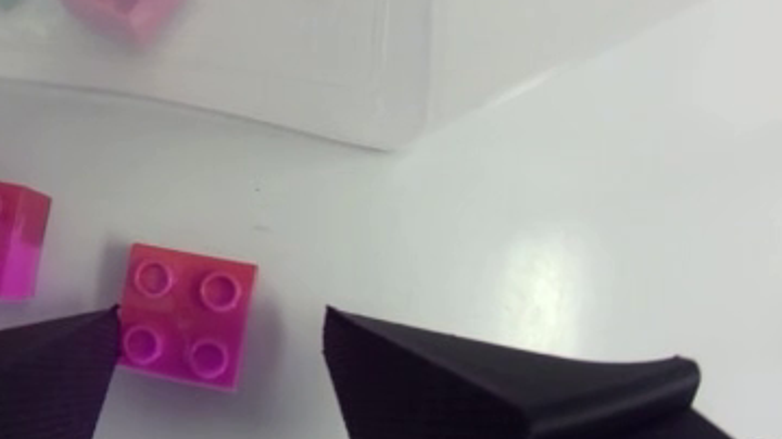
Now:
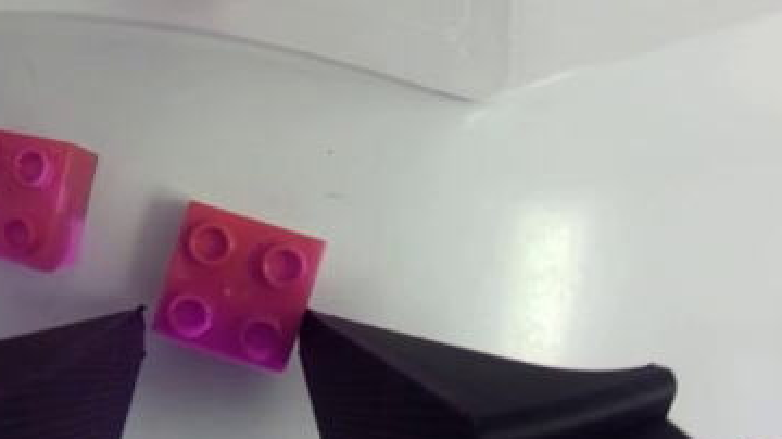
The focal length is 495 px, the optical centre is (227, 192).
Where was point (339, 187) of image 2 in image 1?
[260, 225]
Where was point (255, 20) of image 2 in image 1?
[185, 79]
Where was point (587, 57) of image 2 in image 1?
[505, 91]
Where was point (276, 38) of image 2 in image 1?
[204, 93]
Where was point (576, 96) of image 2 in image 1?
[494, 129]
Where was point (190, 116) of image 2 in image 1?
[128, 165]
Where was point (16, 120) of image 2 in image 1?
out of view
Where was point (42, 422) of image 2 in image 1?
on the gripper
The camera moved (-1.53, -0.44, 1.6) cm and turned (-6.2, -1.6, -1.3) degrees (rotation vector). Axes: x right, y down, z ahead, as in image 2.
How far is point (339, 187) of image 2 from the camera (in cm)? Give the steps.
Match in image 1: (260, 225)
Lens distortion: small
Corrected for the turn = (260, 225) rotated by (6.2, 1.6, 1.3) degrees = (274, 172)
Shift in x = 274 − 339 = -65 px
Pixels from centre = 274 − 227 = 47 px
Depth = (focal length × move right − pixels from centre × move ahead) / shift = (495 × (-1.53) − 47 × 1.6) / (-65) = (-757.35 − 75.2) / (-65) = -832.55 / (-65) = 12.8 cm
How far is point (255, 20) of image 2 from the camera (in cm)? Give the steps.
Match in image 1: (185, 79)
Lens distortion: small
Corrected for the turn = (185, 79) rotated by (6.2, 1.6, 1.3) degrees = (201, 20)
Shift in x = 201 − 255 = -54 px
Pixels from centre = 201 − 227 = -26 px
Depth = (focal length × move right − pixels from centre × move ahead) / shift = (495 × (-1.53) − (-26) × 1.6) / (-54) = (-757.35 − (-41.6)) / (-54) = -715.75 / (-54) = 13.3 cm
